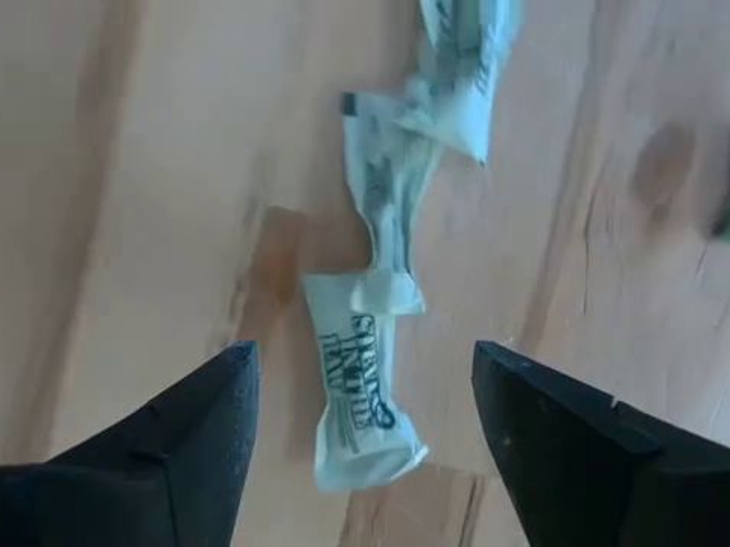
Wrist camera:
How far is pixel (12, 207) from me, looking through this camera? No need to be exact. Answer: It's about 0.13 meters away.
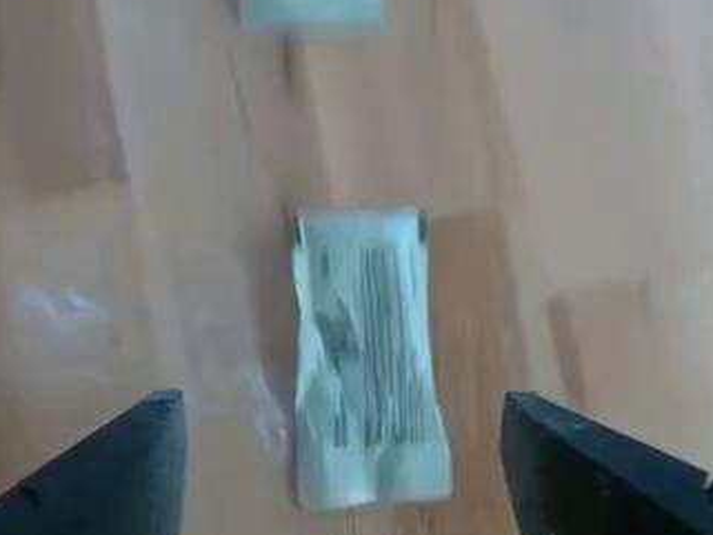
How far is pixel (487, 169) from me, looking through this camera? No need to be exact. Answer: It's about 0.17 meters away.
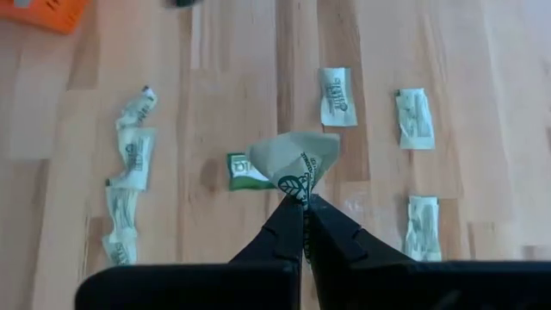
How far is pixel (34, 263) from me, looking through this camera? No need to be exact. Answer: It's about 0.25 meters away.
